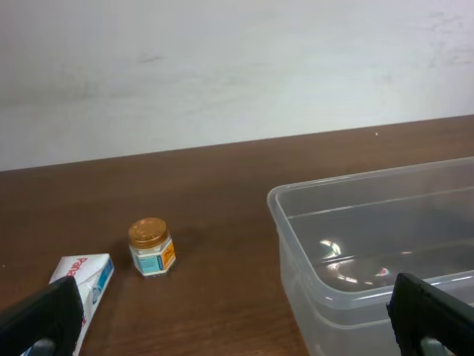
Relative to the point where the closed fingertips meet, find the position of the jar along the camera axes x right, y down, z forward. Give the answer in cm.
(-8.6, 3.5, 22.3)
